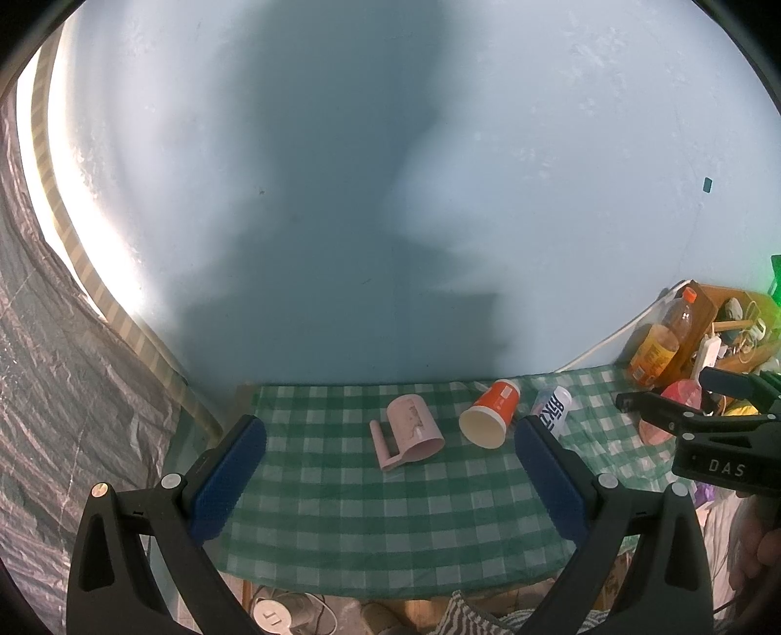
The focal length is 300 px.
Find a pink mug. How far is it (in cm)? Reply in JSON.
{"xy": [416, 433], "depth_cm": 43.3}
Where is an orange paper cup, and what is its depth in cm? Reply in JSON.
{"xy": [483, 424], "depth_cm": 45.1}
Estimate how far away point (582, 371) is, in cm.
57.0
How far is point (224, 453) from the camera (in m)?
0.08
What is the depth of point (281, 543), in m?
0.36
